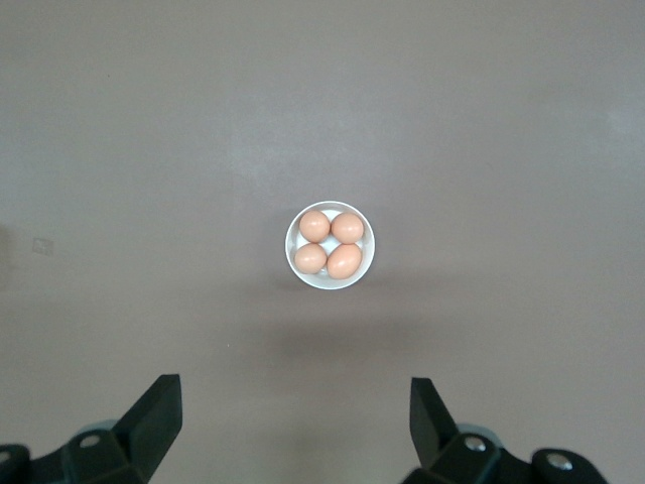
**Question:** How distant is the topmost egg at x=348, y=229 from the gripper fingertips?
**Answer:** I'd put it at 36.4 centimetres.

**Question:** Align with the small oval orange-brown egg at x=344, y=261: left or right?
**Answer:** It's right for the small oval orange-brown egg at x=344, y=261.

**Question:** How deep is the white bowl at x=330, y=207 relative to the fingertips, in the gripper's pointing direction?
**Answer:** 39.3 centimetres.

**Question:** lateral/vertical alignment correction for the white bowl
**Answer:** About 2.1 centimetres to the right and 6.6 centimetres up.

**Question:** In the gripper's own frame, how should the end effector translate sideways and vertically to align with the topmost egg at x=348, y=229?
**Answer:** To center the topmost egg at x=348, y=229 on the tool axis, the gripper moves 4.5 centimetres to the right and 3.7 centimetres up.

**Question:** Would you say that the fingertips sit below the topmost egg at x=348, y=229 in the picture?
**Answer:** Yes.

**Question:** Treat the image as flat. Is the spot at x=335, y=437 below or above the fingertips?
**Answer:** In the image, the spot at x=335, y=437 is below the fingertips.

